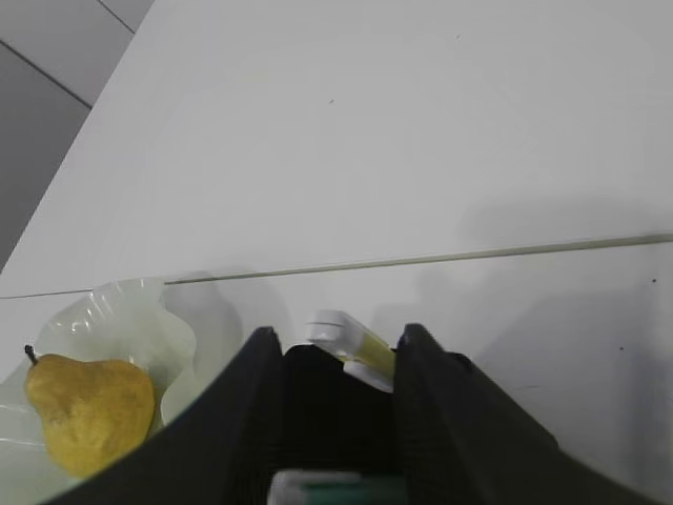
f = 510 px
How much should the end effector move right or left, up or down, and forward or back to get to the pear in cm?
Left by 15.0 cm, down by 16.6 cm, forward by 16.2 cm

